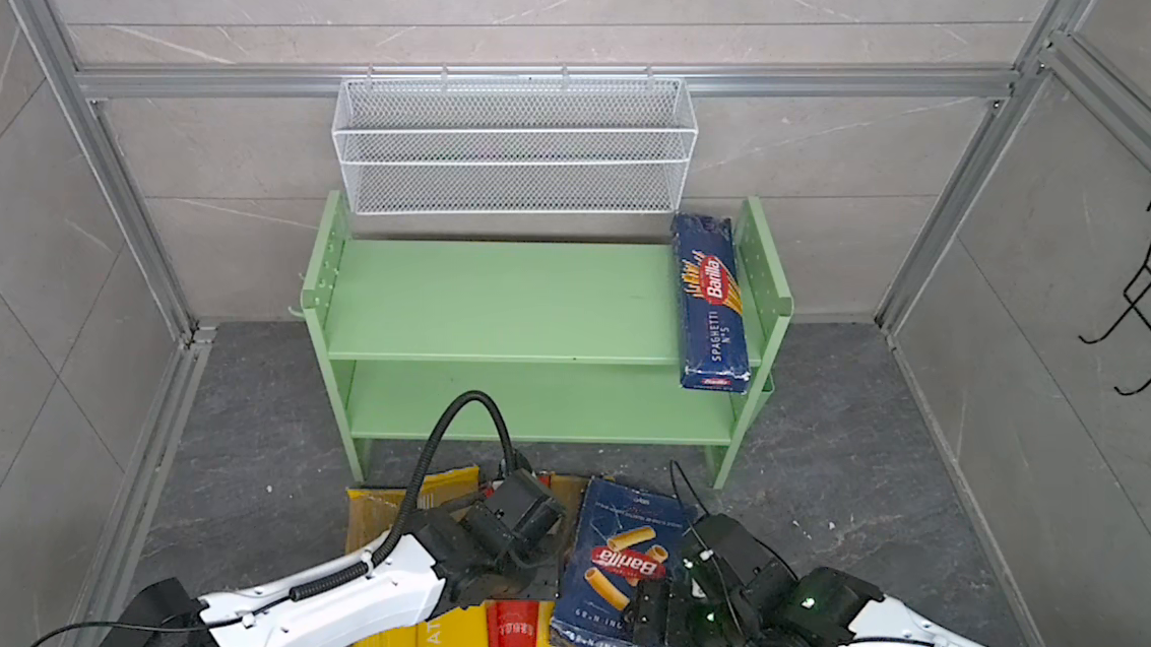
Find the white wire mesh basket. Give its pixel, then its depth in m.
(392, 158), 0.952 m
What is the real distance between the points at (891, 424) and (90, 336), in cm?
115.2
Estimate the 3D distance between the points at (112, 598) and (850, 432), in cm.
104.8
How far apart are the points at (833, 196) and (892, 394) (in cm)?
31.9
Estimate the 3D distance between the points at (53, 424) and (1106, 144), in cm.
125.2
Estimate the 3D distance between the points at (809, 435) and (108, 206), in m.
1.061
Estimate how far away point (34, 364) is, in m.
0.897
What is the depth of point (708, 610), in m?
0.714
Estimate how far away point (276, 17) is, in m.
0.889
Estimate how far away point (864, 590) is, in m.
0.587
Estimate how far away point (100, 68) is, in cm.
92.8
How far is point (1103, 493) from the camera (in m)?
0.844
